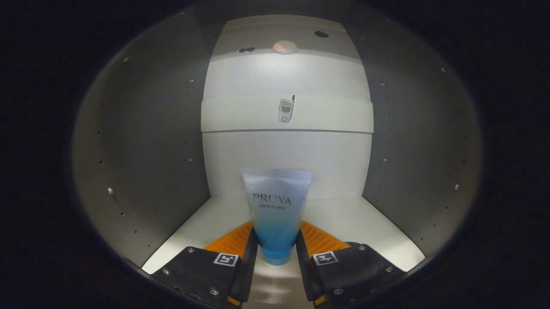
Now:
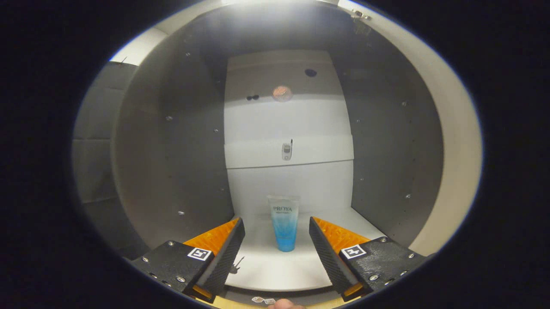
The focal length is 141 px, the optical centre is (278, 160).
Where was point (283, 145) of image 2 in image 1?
[281, 102]
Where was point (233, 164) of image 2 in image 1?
[210, 126]
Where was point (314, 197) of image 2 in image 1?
[317, 178]
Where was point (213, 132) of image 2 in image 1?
[189, 84]
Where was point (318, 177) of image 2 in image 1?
[326, 150]
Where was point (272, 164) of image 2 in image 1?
[263, 128]
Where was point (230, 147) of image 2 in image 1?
[210, 105]
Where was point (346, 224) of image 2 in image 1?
[359, 219]
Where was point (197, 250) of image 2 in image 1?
on the gripper
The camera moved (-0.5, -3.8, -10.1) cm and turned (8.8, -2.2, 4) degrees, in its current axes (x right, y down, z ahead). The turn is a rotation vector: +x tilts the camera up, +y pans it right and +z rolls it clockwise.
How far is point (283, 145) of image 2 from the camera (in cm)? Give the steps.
Match in image 1: (281, 102)
Lens distortion: too large to triangulate
Estimated depth ≈ 34.9 cm
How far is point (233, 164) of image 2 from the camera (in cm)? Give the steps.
Match in image 1: (210, 126)
Lens distortion: too large to triangulate
Estimated depth ≈ 35.6 cm
